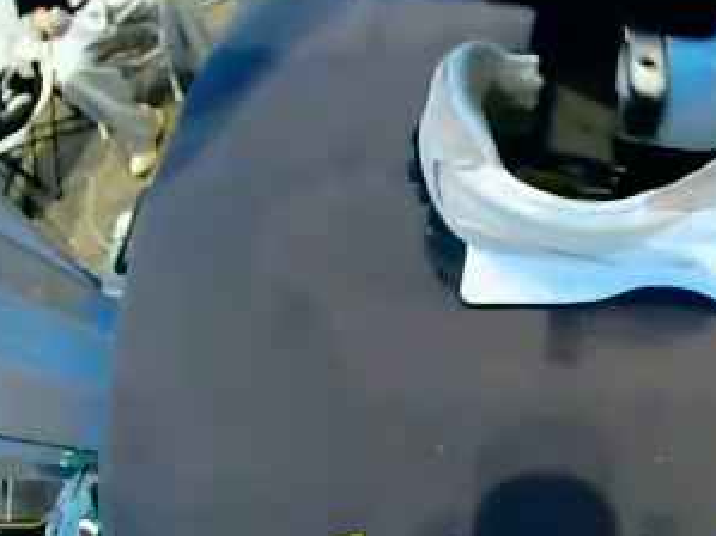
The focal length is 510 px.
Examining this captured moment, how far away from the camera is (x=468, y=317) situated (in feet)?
0.82

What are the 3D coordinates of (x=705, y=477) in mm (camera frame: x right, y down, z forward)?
(155, 95, 175)

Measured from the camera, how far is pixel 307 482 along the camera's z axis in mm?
249

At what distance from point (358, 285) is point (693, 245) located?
174 mm

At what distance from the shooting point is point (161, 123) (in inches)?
69.83

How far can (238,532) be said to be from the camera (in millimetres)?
254

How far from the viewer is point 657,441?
191 mm

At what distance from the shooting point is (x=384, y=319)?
0.27 m

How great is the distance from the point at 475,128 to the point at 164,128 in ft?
6.06

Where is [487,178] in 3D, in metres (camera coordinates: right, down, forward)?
(0.047, -0.034, 0.184)

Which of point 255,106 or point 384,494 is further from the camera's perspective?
point 255,106

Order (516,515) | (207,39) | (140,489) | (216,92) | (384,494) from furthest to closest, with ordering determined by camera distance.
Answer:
(207,39), (216,92), (140,489), (384,494), (516,515)

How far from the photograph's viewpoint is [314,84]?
1.201ft

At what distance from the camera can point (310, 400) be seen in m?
0.27

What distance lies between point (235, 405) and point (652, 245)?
0.23 meters

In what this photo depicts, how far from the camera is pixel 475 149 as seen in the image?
0.594ft

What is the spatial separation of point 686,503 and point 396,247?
0.20m

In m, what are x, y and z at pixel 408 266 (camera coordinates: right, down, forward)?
(0.027, 0.000, 0.274)

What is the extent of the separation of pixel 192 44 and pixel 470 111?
5.653ft

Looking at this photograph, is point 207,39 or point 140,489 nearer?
point 140,489

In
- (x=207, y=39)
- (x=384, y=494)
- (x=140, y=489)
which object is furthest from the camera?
(x=207, y=39)

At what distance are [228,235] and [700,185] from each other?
0.28 meters

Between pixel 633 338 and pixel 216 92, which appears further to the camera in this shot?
pixel 216 92
